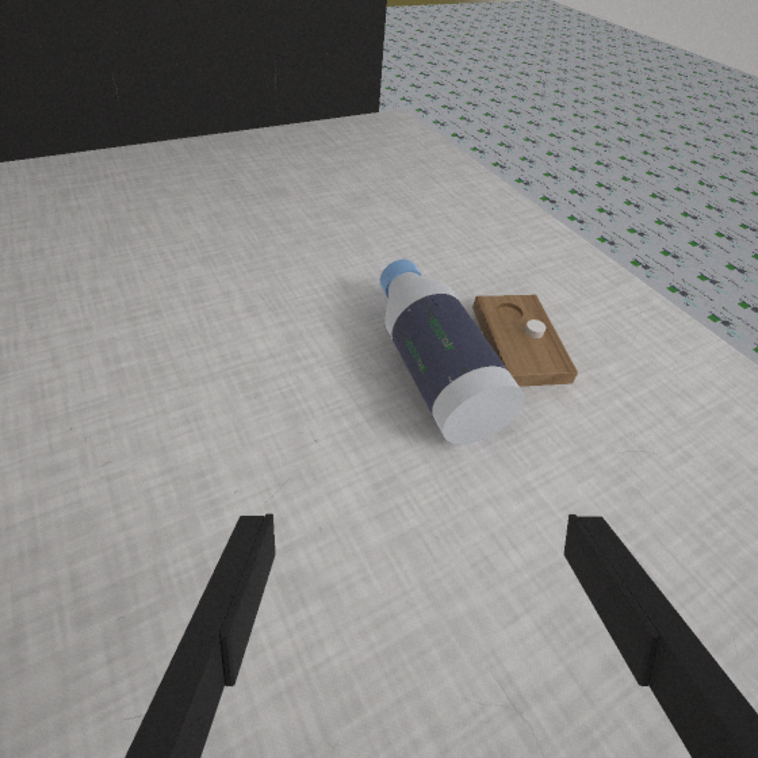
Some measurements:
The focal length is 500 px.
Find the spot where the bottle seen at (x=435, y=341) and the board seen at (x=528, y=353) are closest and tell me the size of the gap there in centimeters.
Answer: 1.8 cm
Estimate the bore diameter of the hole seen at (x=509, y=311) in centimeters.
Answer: 2.0 cm
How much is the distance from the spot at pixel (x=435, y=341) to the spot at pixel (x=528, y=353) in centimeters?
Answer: 8.8 cm
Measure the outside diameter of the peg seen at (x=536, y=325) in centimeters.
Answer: 1.4 cm
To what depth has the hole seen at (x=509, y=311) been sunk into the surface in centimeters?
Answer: 0.4 cm
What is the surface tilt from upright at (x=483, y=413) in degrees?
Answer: 0°
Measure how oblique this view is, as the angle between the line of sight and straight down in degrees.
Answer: 42°
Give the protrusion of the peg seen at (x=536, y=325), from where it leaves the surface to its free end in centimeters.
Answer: 0.6 cm
